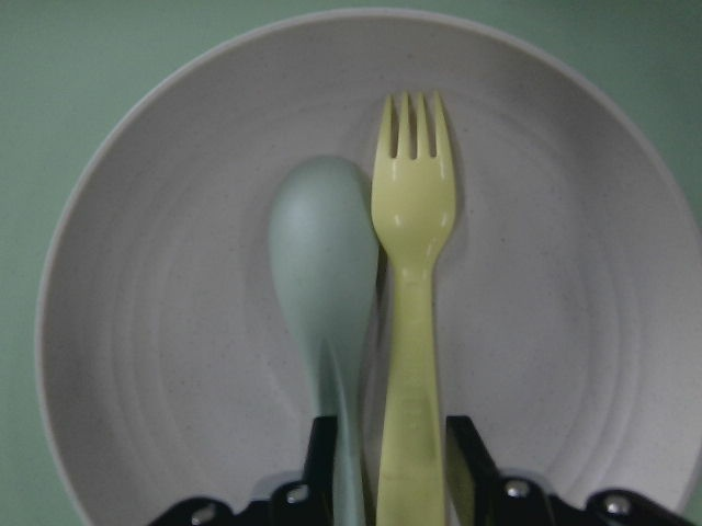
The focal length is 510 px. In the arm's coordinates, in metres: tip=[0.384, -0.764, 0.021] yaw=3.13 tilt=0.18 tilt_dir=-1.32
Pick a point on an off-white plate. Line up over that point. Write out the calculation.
Off-white plate: at (570, 330)
Going straight down, the gripper lands at: (391, 447)
Gap right in the picture ≈ 0.062 m
Gap up in the picture ≈ 0.035 m
Picture right, in the arm's axes = (cos(yaw), sin(yaw)) = (cos(3.13), sin(3.13)) = (-1.000, 0.012)
Picture up, in the arm's axes = (-sin(yaw), cos(yaw)) = (-0.012, -1.000)
Move = gap right × picture right + gap up × picture up = 0.062 × (-1.000, 0.012) + 0.035 × (-0.012, -1.000) = (-0.062, -0.034) m
Goal = tip + move = (0.384, -0.764) + (-0.062, -0.034) = (0.322, -0.798) m
Distance to move = √((-0.062)² + (-0.034)²) = 0.071 m
Lined up to begin with (within 0.02 m)? 0.071 ≥ 0.02, so no
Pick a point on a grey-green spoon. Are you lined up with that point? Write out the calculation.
Grey-green spoon: at (324, 252)
Going straight down, the gripper lands at: (391, 447)
Gap right in the picture ≈ -0.019 m
Gap up in the picture ≈ 0.062 m
Picture right, in the arm's axes = (cos(yaw), sin(yaw)) = (cos(3.13), sin(3.13)) = (-1.000, 0.012)
Picture up, in the arm's axes = (-sin(yaw), cos(yaw)) = (-0.012, -1.000)
Move = gap right × picture right + gap up × picture up = -0.019 × (-1.000, 0.012) + 0.062 × (-0.012, -1.000) = (0.018, -0.062) m
Goal = tip + move = (0.384, -0.764) + (0.018, -0.062) = (0.402, -0.826) m
Distance to move = √(0.018² + (-0.062)²) = 0.065 m
Lined up (within 0.02 m)? 0.065 ≥ 0.02, so no
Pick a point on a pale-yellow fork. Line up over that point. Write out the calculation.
Pale-yellow fork: at (415, 219)
Going straight down, the gripper lands at: (391, 447)
Gap right in the picture ≈ 0.009 m
Gap up in the picture ≈ 0.071 m
Picture right, in the arm's axes = (cos(yaw), sin(yaw)) = (cos(3.13), sin(3.13)) = (-1.000, 0.012)
Picture up, in the arm's axes = (-sin(yaw), cos(yaw)) = (-0.012, -1.000)
Move = gap right × picture right + gap up × picture up = 0.009 × (-1.000, 0.012) + 0.071 × (-0.012, -1.000) = (-0.010, -0.071) m
Goal = tip + move = (0.384, -0.764) + (-0.010, -0.071) = (0.374, -0.835) m
Distance to move = √((-0.010)² + (-0.071)²) = 0.072 m
Lined up to begin with (within 0.02 m)? 0.072 ≥ 0.02, so no
